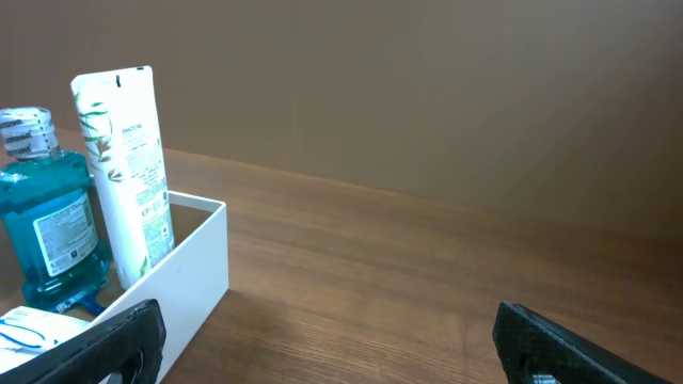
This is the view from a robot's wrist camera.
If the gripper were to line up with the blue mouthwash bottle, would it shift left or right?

Left.

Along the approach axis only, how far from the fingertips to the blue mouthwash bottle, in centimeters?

16.4 cm.

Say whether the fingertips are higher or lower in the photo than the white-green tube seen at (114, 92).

Lower.

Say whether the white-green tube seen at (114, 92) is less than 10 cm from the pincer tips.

Nope.

